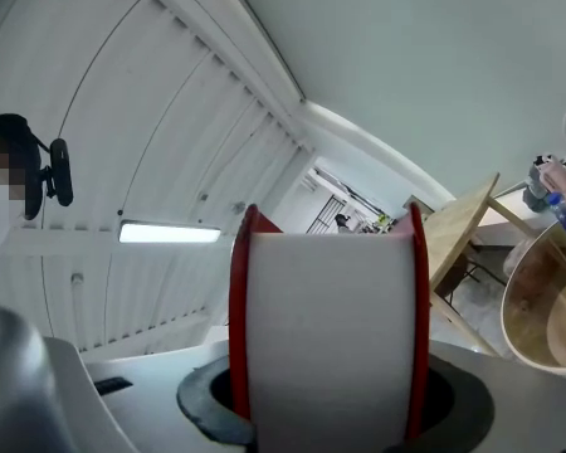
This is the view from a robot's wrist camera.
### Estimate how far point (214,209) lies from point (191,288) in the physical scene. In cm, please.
160.3

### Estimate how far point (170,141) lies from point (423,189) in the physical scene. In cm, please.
233.5

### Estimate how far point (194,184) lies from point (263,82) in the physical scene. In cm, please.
128.0

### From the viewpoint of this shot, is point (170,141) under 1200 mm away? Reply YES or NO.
NO

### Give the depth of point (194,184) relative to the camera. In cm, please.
213.5

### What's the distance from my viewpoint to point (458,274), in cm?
93.8

